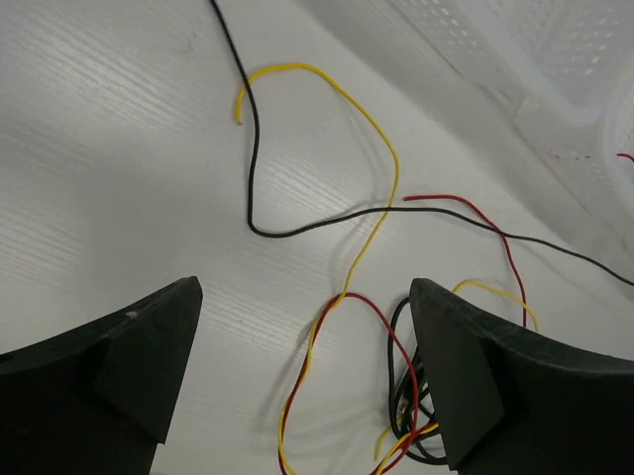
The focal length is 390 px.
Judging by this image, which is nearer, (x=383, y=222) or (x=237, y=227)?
(x=237, y=227)

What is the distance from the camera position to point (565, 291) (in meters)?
0.471

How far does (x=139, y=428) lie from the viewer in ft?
0.325

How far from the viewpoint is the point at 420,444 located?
40.3cm

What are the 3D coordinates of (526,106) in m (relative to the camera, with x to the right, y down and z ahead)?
(0.148, -0.098, 0.275)

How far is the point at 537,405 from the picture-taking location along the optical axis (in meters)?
0.064

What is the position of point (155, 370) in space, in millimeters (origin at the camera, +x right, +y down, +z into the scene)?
(-47, 36, 109)

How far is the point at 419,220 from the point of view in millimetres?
348

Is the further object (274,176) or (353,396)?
(353,396)

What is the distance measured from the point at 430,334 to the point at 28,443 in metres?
0.103

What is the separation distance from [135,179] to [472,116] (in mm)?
282

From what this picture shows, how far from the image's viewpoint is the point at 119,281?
0.253 metres

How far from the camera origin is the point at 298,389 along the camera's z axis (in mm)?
335

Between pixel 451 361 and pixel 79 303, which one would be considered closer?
pixel 451 361

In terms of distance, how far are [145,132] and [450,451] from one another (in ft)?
0.767

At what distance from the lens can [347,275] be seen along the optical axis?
32.9cm

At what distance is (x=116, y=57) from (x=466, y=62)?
0.240 metres
